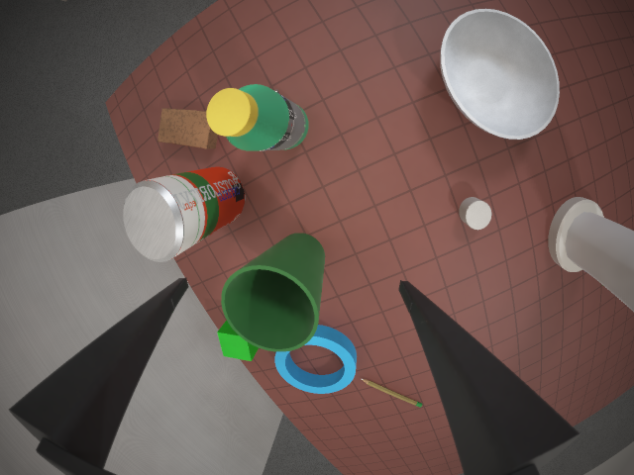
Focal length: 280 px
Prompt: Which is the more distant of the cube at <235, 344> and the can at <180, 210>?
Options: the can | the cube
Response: the cube

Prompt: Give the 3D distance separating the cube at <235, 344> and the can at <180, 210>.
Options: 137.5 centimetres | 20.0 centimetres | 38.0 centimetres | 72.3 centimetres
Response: 20.0 centimetres

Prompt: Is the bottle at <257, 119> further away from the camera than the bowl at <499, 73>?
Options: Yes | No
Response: No

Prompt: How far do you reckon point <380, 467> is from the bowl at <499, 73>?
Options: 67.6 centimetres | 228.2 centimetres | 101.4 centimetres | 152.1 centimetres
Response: 67.6 centimetres

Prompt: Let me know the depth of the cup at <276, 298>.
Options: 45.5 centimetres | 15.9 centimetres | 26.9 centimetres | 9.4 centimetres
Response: 26.9 centimetres

